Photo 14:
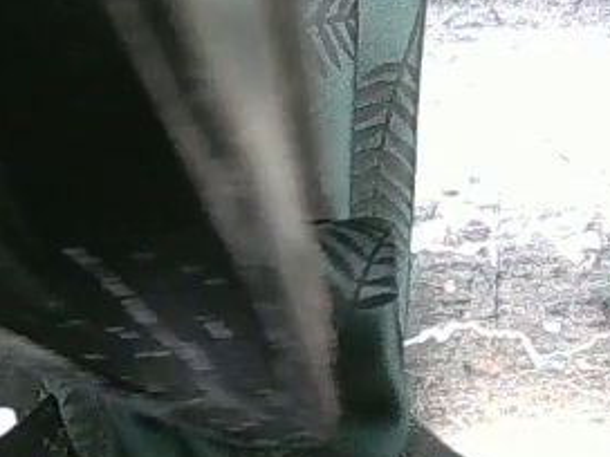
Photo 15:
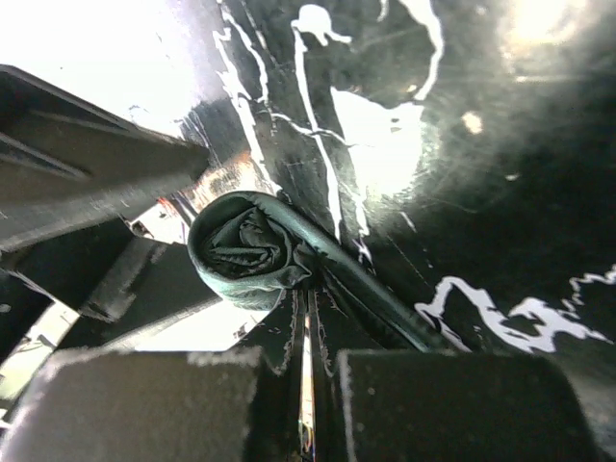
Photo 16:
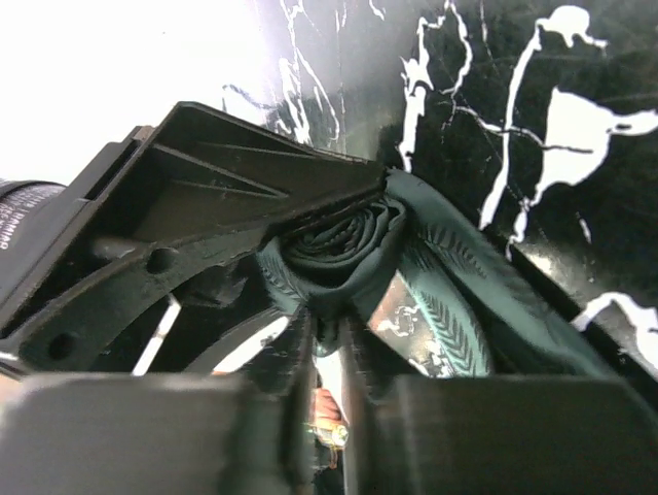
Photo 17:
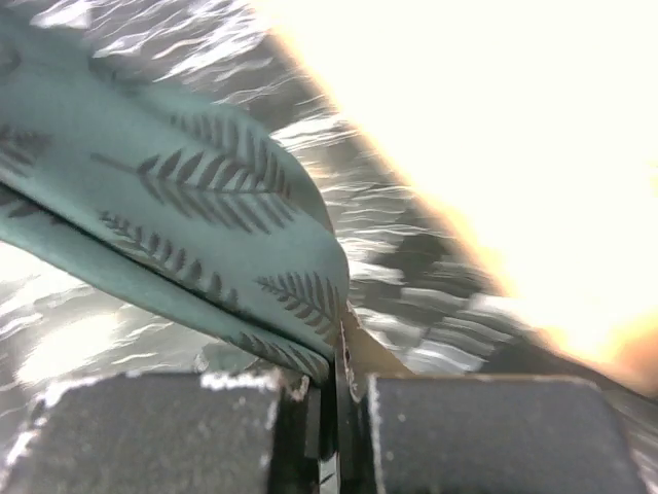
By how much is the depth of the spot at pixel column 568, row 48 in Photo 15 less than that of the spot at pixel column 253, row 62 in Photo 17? 10.7 in
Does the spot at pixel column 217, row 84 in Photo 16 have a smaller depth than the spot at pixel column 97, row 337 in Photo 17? no
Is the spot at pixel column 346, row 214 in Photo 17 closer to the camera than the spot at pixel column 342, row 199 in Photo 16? no
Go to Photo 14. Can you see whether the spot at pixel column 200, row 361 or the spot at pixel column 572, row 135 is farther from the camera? the spot at pixel column 572, row 135
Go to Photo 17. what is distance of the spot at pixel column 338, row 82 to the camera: 11.5 in
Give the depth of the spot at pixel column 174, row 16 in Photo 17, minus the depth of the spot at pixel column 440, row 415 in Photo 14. 6.5 in
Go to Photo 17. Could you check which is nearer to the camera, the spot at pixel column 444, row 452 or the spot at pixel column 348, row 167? the spot at pixel column 444, row 452
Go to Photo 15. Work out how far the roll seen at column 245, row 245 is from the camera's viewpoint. 5.5 in
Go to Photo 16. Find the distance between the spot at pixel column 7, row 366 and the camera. 3.9 in
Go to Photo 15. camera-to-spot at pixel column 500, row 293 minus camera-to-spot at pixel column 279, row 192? -2.4 in
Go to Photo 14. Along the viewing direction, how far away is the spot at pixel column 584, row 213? 6.0 in
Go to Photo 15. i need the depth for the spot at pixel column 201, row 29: 3.5 in
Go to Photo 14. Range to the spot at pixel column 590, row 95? 5.9 in
